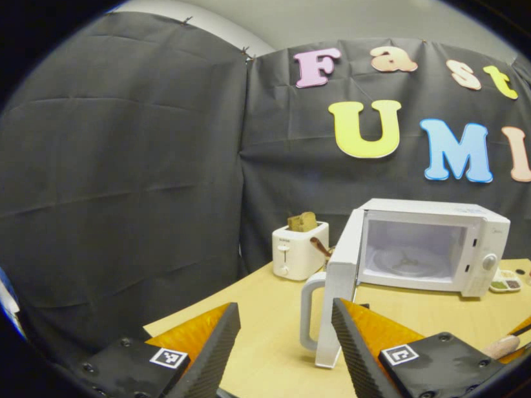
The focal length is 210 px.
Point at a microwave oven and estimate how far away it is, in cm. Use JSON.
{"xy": [388, 252], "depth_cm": 55.1}
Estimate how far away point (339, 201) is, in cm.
95.8
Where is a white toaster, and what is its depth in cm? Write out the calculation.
Pixel: (296, 255)
Opposite edges: (272, 251), (319, 251)
Size in pixels = 319 - 272 = 47 px
True size ≈ 15.3 cm
Distance = focal length · true size / size in pixels = 210 · 15.3 / 47 = 68.4 cm
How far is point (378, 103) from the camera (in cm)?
80.2
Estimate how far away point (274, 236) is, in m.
0.660
